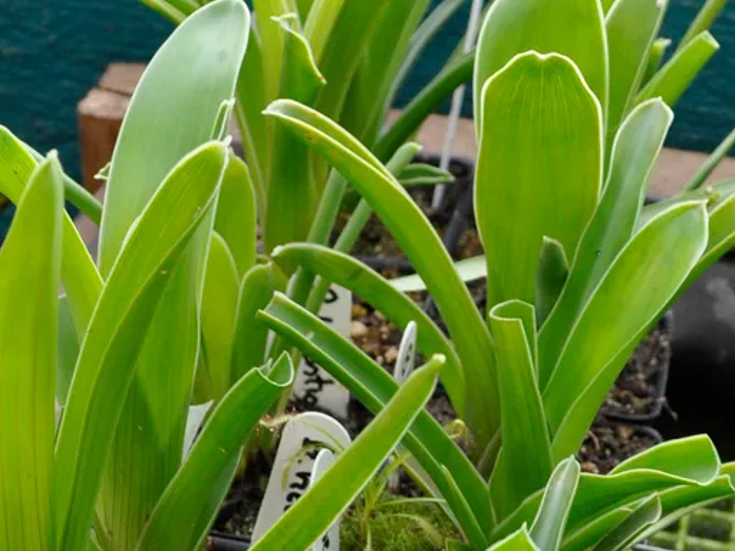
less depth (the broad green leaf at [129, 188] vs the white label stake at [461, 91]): The broad green leaf.
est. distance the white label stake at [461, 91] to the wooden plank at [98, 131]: 21.2 centimeters.
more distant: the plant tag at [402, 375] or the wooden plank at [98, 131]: The wooden plank.
